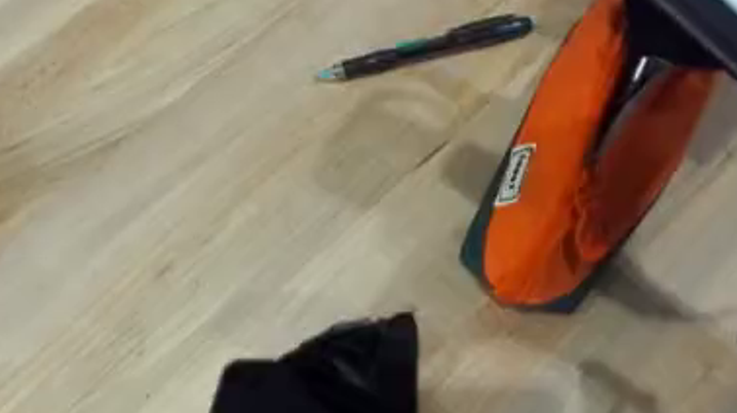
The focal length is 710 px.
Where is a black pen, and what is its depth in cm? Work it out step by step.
Position in the image: (427, 49)
Opposite edges: (318, 75), (534, 21)
Apparent size = sqrt((534 - 318)^2 + (75 - 21)^2) = 223 px
Real size: about 14.5 cm
Depth = focal length * real size / apparent size = 710 * 14.5 / 223 = 46.2 cm
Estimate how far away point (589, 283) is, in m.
0.42
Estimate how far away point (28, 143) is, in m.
0.43
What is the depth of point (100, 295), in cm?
41.3
